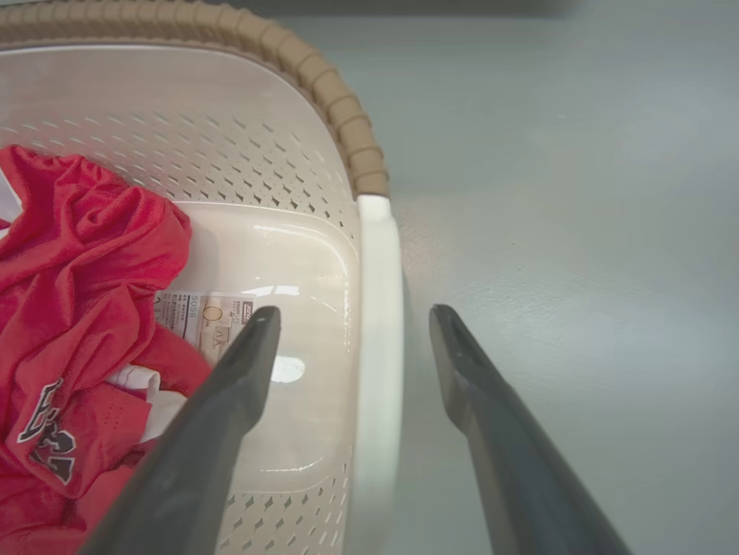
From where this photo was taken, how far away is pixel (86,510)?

6.9 inches

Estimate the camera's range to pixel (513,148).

9.8 inches

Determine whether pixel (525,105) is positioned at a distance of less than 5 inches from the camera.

nope

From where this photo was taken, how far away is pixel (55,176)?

7.6 inches

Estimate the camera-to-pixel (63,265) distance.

7.3 inches

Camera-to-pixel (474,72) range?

10.1 inches

